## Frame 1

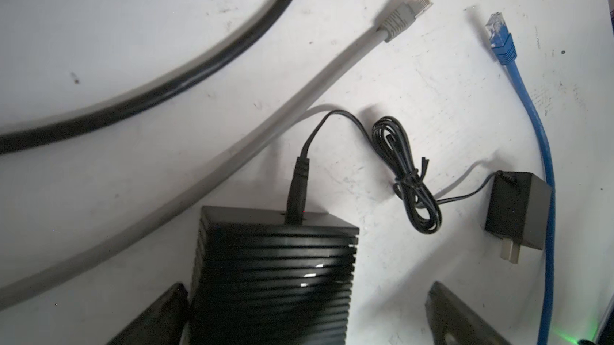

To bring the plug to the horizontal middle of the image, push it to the left.
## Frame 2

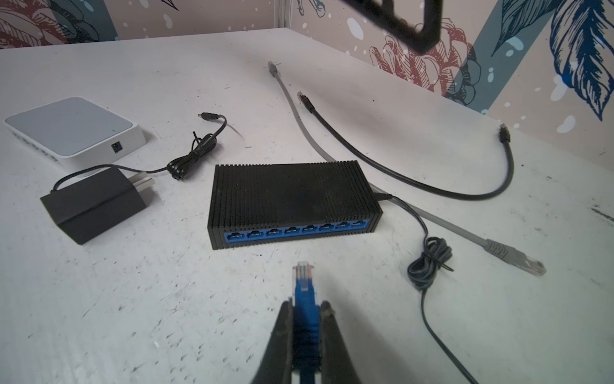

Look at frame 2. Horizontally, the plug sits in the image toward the left.
